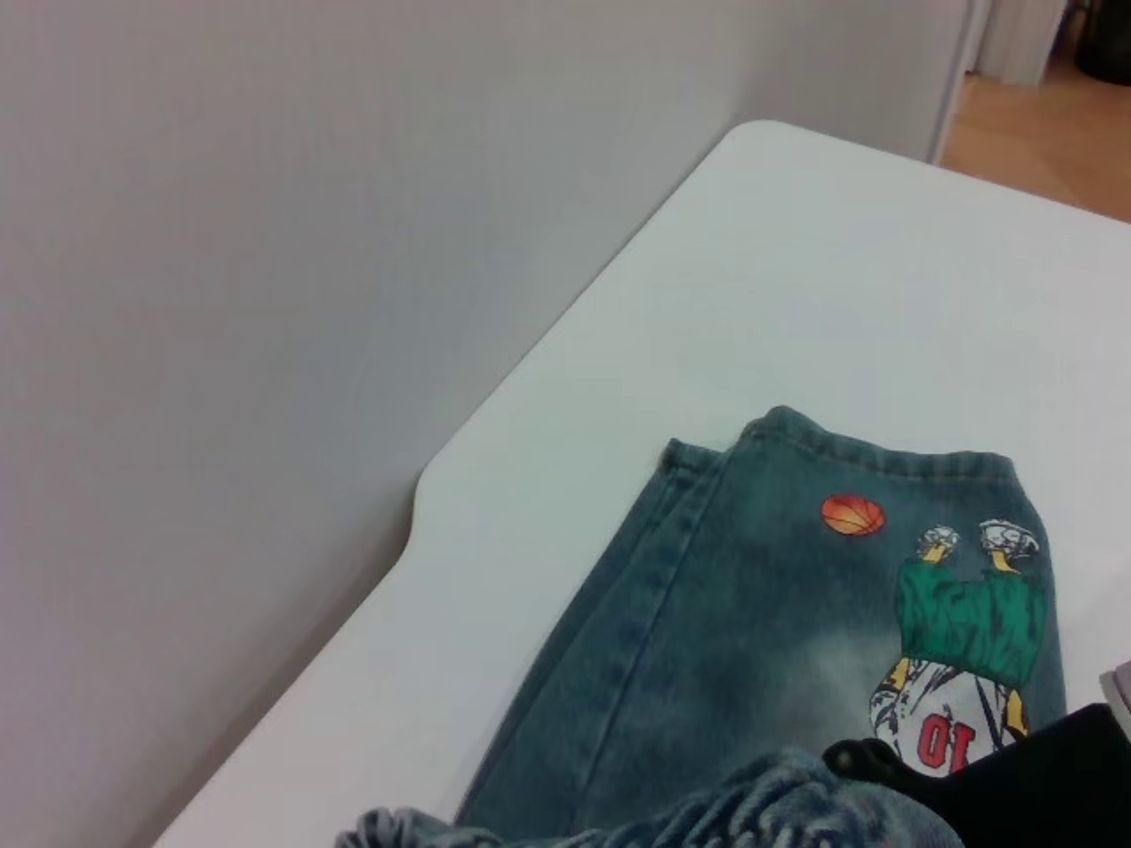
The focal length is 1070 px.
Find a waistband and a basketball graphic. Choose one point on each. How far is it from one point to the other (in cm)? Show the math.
Waistband: at (783, 423), depth ≈ 55.7 cm
Basketball graphic: at (850, 513), depth ≈ 51.5 cm
Gap across the image ≈ 4.9 cm
Depth gap = 55.7 - 51.5 = 4.2 cm
Total distance = √(gap across the image² + depth gap²) = √(4.9² + 4.2²) = 6.5 cm
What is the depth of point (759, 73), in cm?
74.9
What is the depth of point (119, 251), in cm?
32.5
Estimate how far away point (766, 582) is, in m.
0.49
